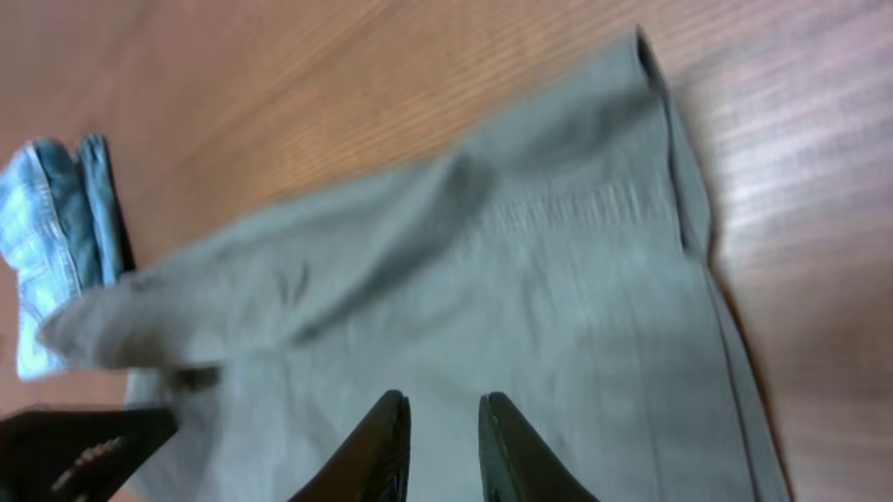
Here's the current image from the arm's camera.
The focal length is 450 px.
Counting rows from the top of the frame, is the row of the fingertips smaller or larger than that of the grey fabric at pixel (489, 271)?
Larger.
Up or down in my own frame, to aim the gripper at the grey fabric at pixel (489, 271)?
Down.
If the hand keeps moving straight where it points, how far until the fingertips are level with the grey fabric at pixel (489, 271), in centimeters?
Approx. 11.8 centimeters.
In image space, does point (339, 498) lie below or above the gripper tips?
Below.
